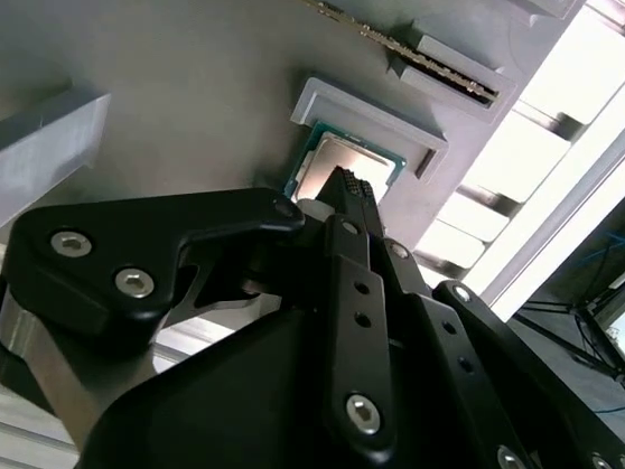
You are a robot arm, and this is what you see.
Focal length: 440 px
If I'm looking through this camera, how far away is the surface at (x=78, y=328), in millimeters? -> It's about 70 millimeters away.
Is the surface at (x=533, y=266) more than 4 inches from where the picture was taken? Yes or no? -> Yes.
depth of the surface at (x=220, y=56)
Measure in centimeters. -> I'd estimate 16.1 centimeters.
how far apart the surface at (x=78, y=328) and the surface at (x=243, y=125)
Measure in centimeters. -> They're about 11.9 centimeters apart.
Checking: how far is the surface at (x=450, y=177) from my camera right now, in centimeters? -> 18.1 centimeters, roughly.
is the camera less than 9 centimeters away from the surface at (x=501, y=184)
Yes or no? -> No.
